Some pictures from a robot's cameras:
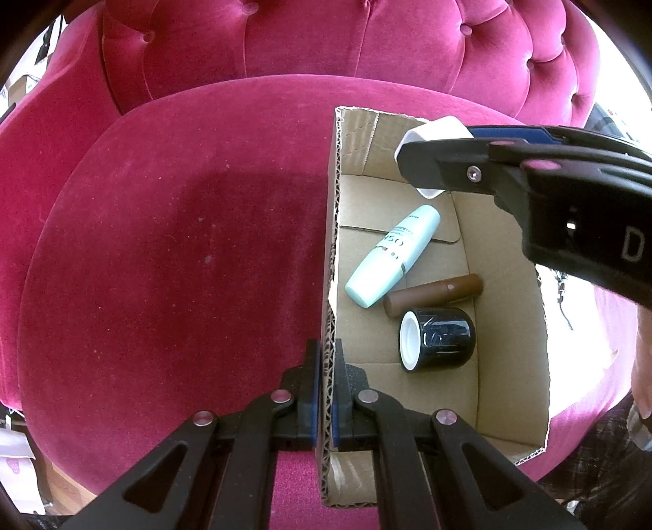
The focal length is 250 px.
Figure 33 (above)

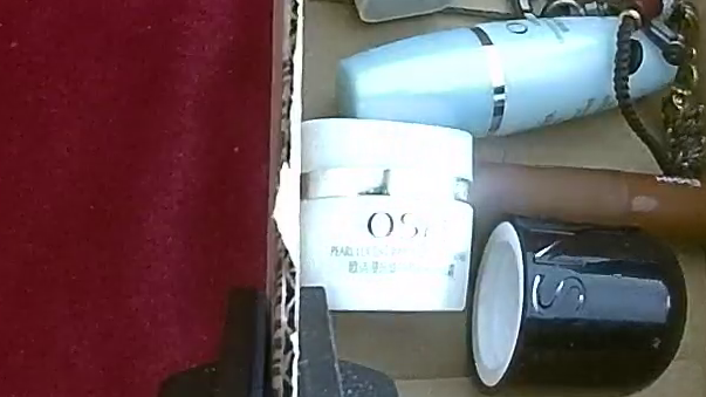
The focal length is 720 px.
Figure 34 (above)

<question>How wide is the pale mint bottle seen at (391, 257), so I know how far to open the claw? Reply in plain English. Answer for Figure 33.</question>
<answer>About 2.5 cm, judging by the image.</answer>
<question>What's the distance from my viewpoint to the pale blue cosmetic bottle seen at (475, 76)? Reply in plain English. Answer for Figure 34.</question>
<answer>I'd estimate 15.0 cm.</answer>
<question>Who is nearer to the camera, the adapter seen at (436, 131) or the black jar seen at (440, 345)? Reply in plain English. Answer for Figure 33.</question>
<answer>Pretty sure it's the adapter.</answer>
